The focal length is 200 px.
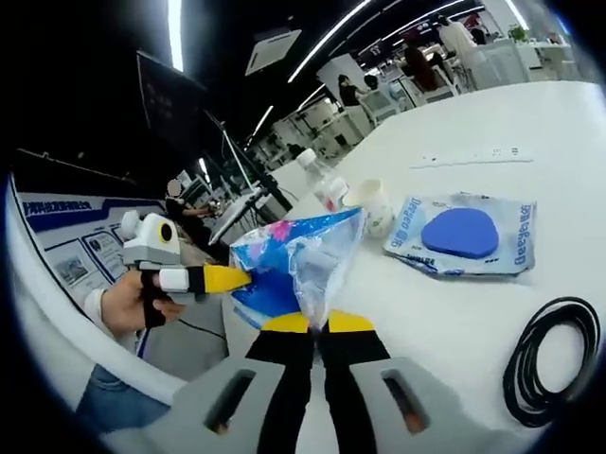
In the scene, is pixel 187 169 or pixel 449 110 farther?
pixel 187 169

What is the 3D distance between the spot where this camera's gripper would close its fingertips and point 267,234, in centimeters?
8.3

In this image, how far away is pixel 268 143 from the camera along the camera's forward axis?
16.747 ft

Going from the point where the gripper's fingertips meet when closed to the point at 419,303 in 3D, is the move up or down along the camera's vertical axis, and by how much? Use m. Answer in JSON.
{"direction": "down", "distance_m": 0.037}

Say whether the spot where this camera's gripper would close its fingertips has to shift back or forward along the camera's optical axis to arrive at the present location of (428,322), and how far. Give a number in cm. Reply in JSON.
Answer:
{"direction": "forward", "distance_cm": 3.6}

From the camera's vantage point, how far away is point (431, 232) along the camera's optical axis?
235mm

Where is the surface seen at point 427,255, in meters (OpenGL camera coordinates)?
(0.142, -0.043, -0.217)

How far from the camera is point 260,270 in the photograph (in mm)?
171

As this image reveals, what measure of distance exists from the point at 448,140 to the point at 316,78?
5.597 metres

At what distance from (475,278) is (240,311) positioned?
0.820 ft

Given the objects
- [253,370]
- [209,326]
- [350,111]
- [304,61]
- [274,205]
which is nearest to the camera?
[253,370]

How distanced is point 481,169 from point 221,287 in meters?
0.421

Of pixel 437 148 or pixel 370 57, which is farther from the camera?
pixel 370 57

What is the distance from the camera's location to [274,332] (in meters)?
0.078

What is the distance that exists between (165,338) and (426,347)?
41.7cm

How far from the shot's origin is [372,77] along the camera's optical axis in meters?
2.250

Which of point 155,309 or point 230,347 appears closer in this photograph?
point 155,309

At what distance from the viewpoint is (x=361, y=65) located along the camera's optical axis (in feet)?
14.104

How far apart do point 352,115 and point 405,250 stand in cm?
373.7

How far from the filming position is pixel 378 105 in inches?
97.78

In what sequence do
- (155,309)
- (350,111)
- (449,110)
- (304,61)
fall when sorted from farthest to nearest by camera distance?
(304,61), (350,111), (449,110), (155,309)

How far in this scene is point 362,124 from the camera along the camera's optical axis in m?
3.363

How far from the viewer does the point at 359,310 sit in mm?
239

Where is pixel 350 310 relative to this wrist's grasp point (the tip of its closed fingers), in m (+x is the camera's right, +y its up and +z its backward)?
(0.039, -0.066, -0.120)

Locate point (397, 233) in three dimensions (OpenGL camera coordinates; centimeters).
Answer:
(12.4, -1.8, -27.7)

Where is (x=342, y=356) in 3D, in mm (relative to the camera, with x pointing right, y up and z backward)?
(11, -50, -62)

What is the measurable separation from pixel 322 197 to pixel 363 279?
0.509ft
